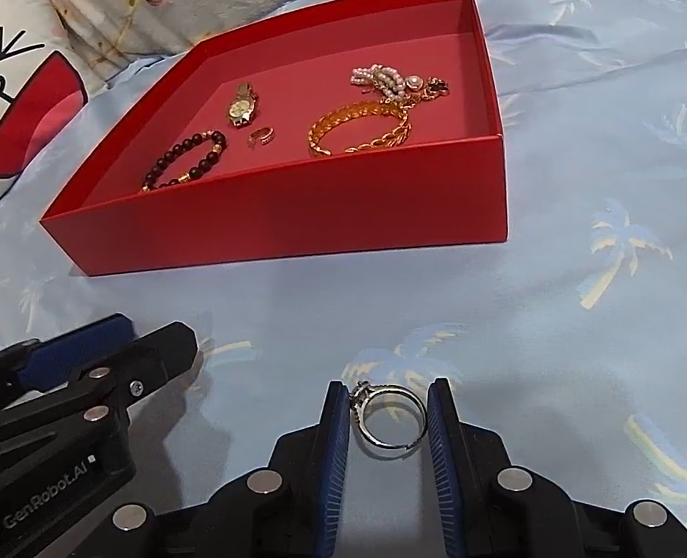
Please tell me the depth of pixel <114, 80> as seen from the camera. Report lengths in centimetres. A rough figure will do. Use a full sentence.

The range from the camera to pixel <114, 80> is 55 centimetres.

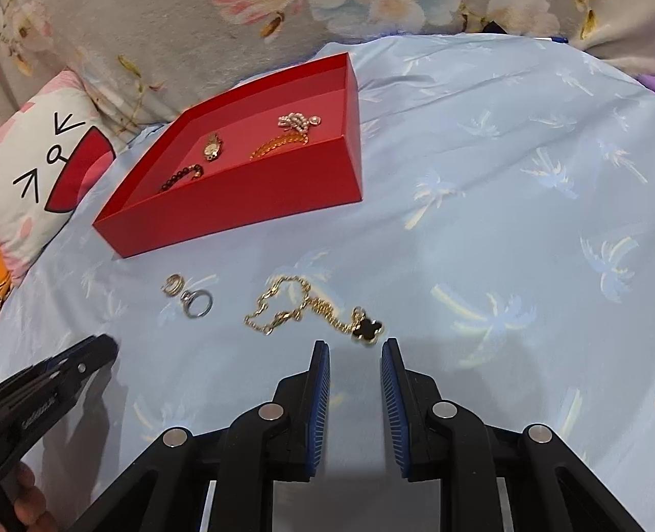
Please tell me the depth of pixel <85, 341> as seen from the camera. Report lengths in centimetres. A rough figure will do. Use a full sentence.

The range from the camera to pixel <85, 341> is 17 centimetres.

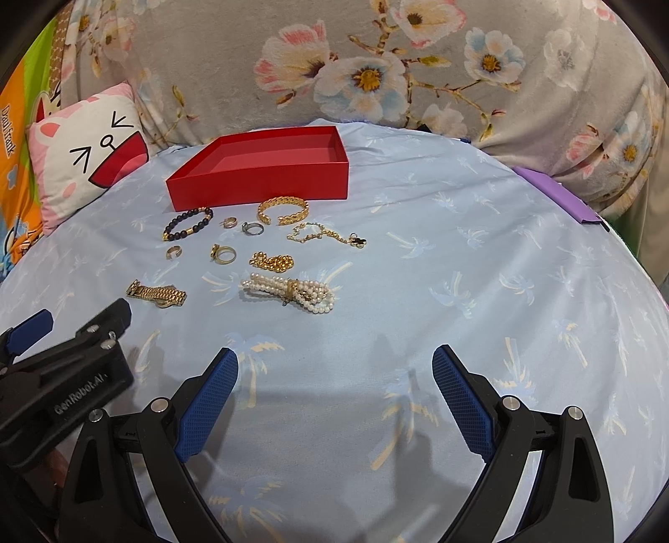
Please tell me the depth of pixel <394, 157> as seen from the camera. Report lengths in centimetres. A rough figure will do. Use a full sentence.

The range from the camera to pixel <394, 157> is 44 centimetres.

